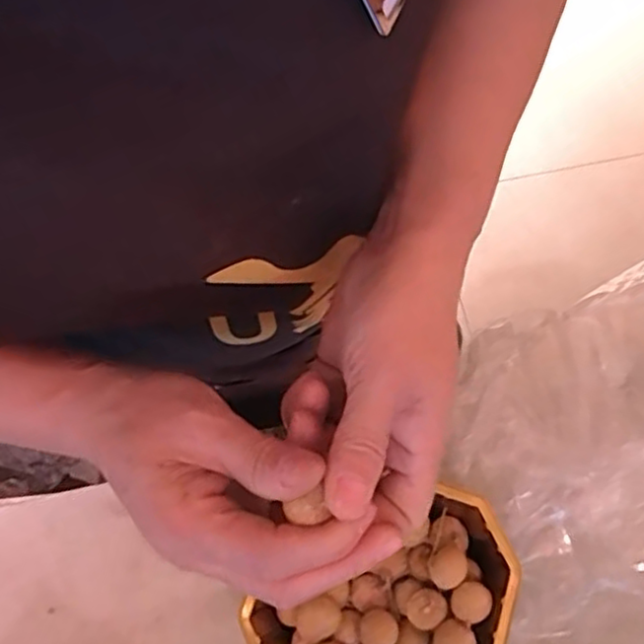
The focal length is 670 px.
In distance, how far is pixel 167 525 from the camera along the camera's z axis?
26.0cm

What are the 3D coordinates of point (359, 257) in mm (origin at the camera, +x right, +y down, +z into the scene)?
(17, -29, 297)

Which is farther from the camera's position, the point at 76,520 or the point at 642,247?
the point at 642,247

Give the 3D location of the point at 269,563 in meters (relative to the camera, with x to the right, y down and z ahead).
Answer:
(-0.018, 0.086, 0.252)

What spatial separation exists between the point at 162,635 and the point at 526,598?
237mm

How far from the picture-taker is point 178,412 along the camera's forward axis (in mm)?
269

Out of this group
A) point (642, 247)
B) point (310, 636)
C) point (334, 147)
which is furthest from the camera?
point (642, 247)

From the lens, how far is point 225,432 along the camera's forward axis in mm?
265

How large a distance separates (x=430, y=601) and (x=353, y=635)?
5.4 centimetres

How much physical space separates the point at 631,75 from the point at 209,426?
1.68 metres

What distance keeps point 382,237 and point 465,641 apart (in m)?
0.27

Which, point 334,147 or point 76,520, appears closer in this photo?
point 334,147

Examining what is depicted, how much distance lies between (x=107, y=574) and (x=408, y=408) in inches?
12.33

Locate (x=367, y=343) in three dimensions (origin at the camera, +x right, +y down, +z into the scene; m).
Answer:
(0.018, 0.008, 0.263)

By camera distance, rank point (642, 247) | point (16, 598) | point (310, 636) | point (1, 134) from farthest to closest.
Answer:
1. point (642, 247)
2. point (16, 598)
3. point (310, 636)
4. point (1, 134)

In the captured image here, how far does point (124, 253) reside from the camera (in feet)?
0.83

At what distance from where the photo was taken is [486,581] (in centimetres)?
43.6

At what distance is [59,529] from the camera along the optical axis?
1.645 ft

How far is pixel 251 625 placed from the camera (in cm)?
43.3

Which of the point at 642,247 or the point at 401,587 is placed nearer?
the point at 401,587

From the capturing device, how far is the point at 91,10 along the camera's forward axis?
0.18 m

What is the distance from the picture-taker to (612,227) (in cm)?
139.9
